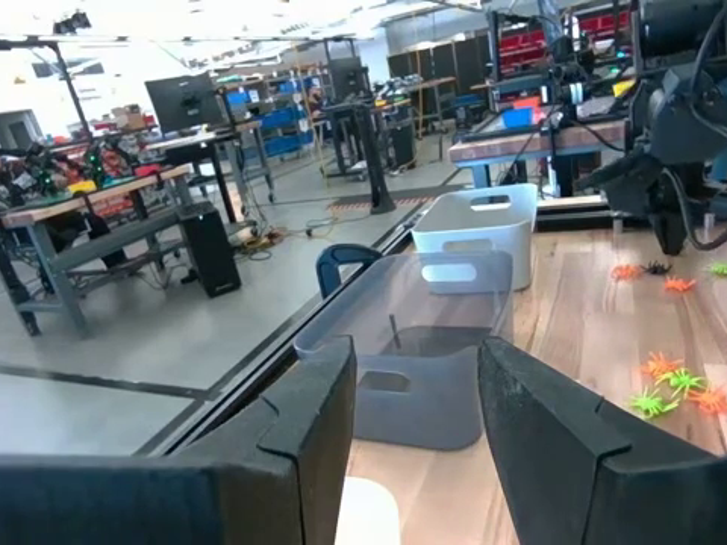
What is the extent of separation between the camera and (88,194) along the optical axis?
3.02 meters

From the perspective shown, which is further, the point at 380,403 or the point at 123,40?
the point at 123,40

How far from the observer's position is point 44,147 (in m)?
3.17

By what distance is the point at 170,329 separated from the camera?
306.2cm

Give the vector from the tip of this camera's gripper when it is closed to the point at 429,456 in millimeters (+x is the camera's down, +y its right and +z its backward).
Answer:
(110, 33, -234)

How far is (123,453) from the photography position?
1.92m

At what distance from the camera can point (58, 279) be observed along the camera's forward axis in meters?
3.01

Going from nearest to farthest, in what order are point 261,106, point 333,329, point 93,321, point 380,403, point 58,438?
point 380,403 < point 333,329 < point 58,438 < point 93,321 < point 261,106

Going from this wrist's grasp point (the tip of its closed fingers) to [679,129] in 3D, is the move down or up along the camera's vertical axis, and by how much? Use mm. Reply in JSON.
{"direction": "up", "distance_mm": 142}

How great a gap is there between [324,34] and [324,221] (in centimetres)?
197.0

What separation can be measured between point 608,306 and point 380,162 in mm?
4273

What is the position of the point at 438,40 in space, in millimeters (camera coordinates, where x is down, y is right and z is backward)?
(-2403, 779, -5048)

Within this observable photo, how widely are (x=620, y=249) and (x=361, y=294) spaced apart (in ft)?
1.15

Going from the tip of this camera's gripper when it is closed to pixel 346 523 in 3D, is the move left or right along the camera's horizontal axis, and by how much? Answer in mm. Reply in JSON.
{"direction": "left", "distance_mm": 24}

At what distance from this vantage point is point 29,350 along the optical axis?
3182mm

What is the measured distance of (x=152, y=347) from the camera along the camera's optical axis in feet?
9.31

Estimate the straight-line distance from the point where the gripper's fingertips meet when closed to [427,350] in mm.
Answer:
379

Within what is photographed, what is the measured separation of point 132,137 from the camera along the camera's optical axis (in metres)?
3.68

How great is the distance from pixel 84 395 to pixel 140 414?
0.48 metres

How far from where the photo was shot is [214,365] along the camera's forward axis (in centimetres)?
247.2

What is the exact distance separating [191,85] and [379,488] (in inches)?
150.79

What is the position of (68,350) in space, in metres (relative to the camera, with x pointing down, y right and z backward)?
(0.480, -1.810, -3.046)

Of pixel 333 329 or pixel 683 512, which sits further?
pixel 333 329

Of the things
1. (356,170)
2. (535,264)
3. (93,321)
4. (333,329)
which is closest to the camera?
(333,329)

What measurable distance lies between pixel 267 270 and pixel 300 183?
2.20 metres

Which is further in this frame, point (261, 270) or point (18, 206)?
point (261, 270)

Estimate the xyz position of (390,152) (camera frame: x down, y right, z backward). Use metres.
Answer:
(-1.329, 0.298, -5.423)
